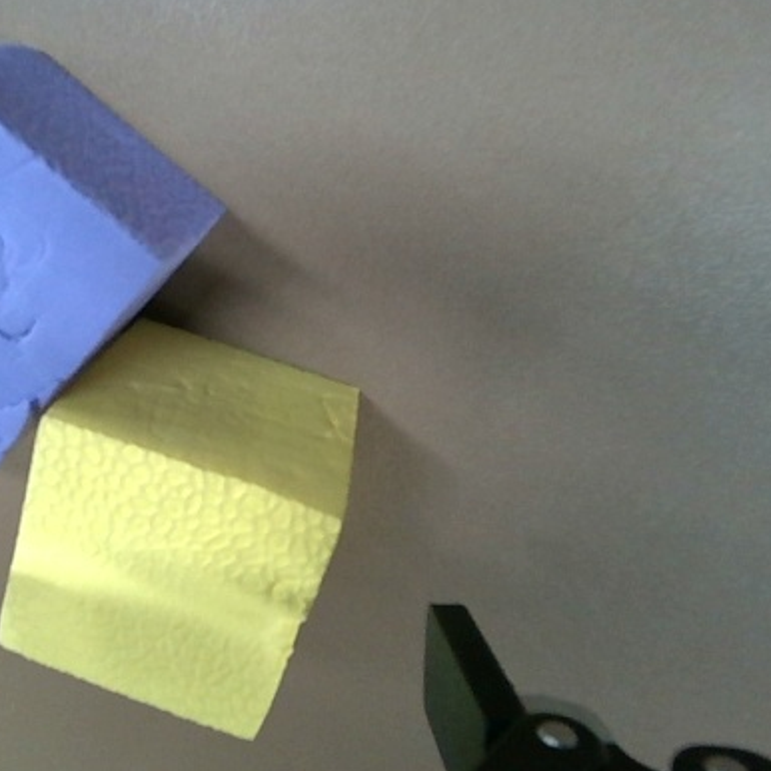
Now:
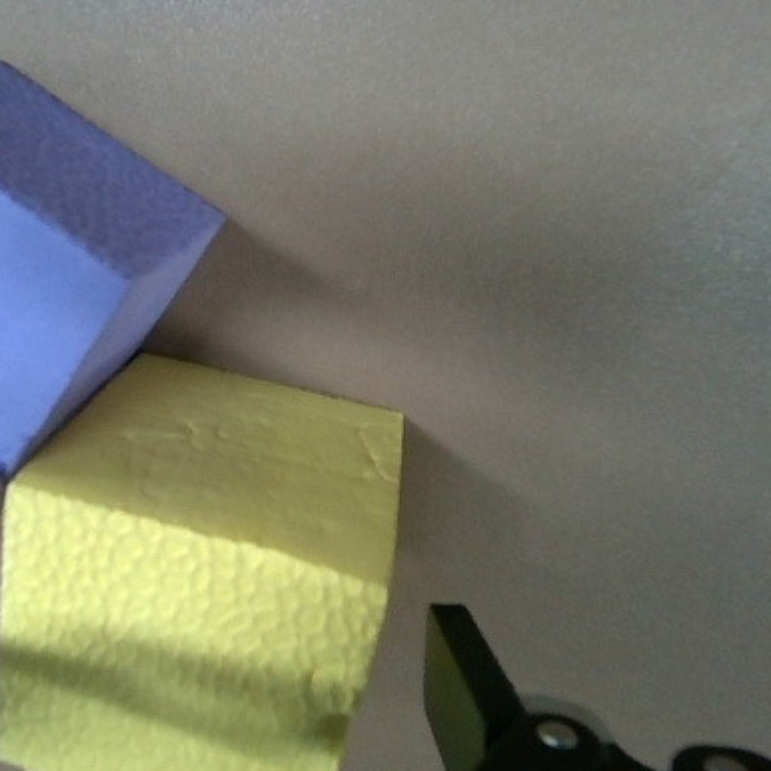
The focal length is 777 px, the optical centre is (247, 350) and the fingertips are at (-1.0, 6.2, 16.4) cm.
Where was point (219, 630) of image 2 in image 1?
[203, 546]
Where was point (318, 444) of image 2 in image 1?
[289, 407]
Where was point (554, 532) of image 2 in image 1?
[473, 497]
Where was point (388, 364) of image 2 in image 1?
[350, 346]
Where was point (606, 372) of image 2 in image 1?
[530, 368]
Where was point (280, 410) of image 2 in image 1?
[258, 377]
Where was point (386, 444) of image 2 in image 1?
[344, 412]
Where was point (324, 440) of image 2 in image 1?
[294, 404]
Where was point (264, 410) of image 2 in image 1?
[245, 375]
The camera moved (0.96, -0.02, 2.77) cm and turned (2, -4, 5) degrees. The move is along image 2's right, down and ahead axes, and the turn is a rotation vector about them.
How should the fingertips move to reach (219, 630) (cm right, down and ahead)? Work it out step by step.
In image 1: (203, 546)
Lens distortion: small
Without the rotation = (203, 546) rotated by (-2, 4, -5) degrees = (276, 576)
Shift in x = 276 - 219 = 57 px
Pixels from centre = 276 - 247 = 29 px
Depth = (focal length · move right - pixels from centre · move ahead) / shift = (777 · 0.96 - 29 · 2.77) / 57 = (745.92 - 80.33) / 57 = 665.59 / 57 = 11.7 cm
Right of the camera = (x - centre x) · depth / focal length = (219 - 247) · 11.7 / 777 = -0.4 cm
Down from the camera = (y - centre y) · depth / focal length = (630 - 350) · 11.7 / 777 = 4.2 cm
Offset = (right, down, depth) - fingertips = (-0.4, 4.2, 11.7) - (-1.0, 6.2, 16.4) = (0.6, -2.0, -4.7) cm
Between the fingers? no
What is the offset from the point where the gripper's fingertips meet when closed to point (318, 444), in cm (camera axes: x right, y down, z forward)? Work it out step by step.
In image 1: (289, 407)
Lens distortion: small
Without the rotation = (289, 407) rotated by (-2, 4, -5) degrees = (350, 428)
Shift in x = 350 - 318 = 32 px
Pixels from centre = 350 - 247 = 103 px
Depth = (focal length · move right - pixels from centre · move ahead) / shift = (777 · 0.96 - 103 · 2.77) / 32 = (745.92 - 285.31) / 32 = 460.61 / 32 = 14.4 cm
Right of the camera = (x - centre x) · depth / focal length = (318 - 247) · 14.4 / 777 = 1.3 cm
Down from the camera = (y - centre y) · depth / focal length = (444 - 350) · 14.4 / 777 = 1.7 cm
Offset = (right, down, depth) - fingertips = (1.3, 1.7, 14.4) - (-1.0, 6.2, 16.4) = (2.3, -4.5, -2.0) cm
Between the fingers? no
